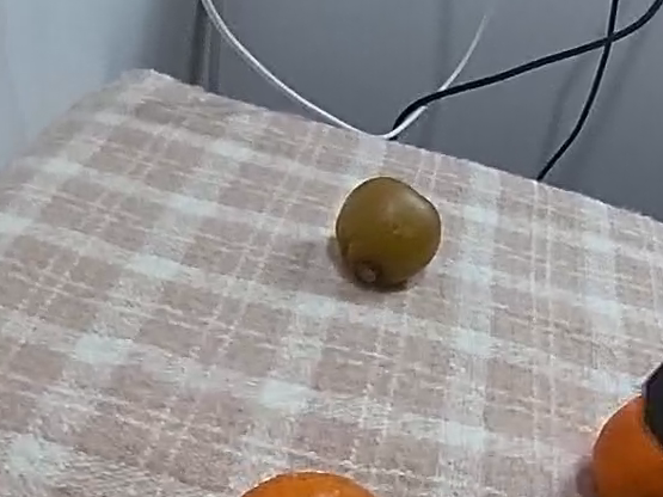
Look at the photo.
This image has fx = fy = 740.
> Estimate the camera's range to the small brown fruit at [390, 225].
Maybe 0.22 metres.
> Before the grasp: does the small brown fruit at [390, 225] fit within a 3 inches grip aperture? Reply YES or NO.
YES
